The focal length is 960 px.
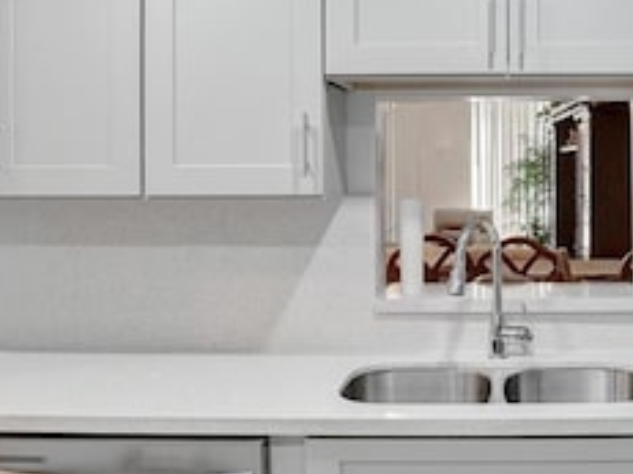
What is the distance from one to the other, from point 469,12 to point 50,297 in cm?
142

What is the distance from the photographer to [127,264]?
9.19ft

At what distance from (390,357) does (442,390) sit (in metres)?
0.19

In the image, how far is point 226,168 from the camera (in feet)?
7.85

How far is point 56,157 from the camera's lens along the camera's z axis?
2.50m

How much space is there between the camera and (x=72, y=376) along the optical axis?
8.24ft

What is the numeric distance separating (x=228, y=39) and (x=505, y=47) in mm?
667

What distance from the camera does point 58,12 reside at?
248cm

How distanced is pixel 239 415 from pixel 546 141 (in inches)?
44.3

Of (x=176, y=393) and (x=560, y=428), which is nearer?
(x=560, y=428)

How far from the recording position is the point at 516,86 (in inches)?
98.9

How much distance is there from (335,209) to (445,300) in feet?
1.28

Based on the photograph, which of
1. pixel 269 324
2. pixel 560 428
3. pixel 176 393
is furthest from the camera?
pixel 269 324

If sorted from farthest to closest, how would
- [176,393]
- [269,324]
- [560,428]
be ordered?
[269,324]
[176,393]
[560,428]

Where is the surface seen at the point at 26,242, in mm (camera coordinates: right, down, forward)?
(-779, 7, 2870)

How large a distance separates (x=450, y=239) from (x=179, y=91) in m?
0.82

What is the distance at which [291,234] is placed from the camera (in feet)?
8.86

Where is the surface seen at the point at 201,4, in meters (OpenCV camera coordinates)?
(-0.27, -0.56, 2.38)

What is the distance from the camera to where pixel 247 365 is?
8.43ft

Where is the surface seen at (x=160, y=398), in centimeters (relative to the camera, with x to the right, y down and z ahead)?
(-33, 35, 224)

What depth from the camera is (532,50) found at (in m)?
2.21

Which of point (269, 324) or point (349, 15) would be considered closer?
point (349, 15)

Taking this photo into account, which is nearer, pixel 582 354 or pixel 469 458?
pixel 469 458
